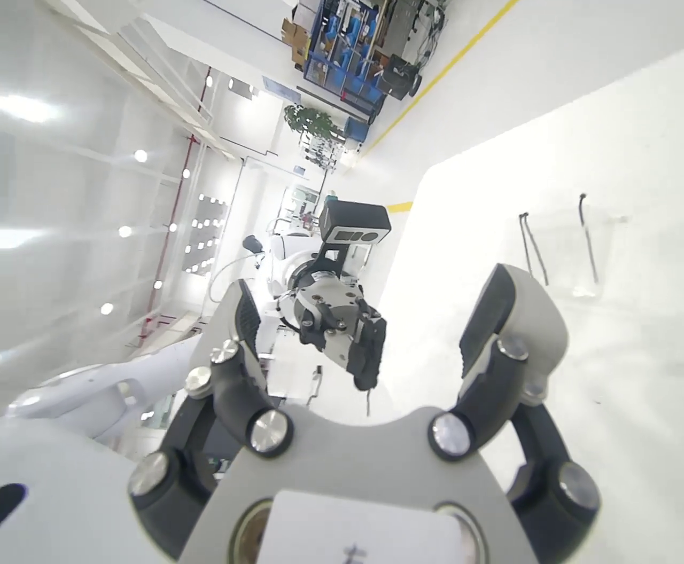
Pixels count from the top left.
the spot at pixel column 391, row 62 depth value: 312 centimeters
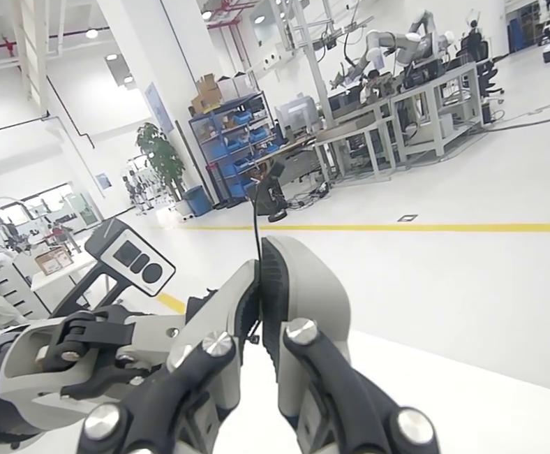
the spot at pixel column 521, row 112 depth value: 391 centimeters
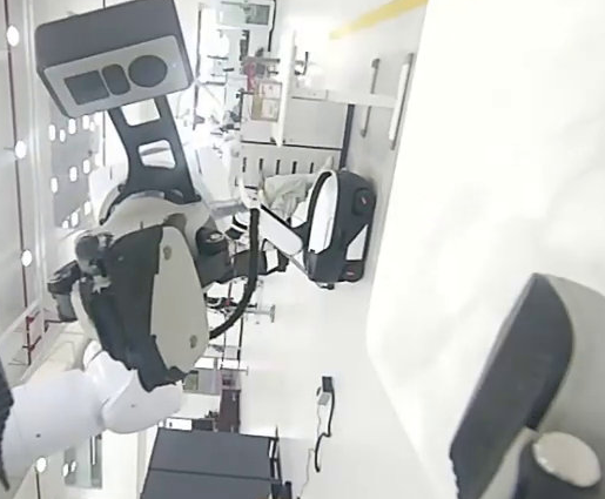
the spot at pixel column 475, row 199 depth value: 46 centimeters
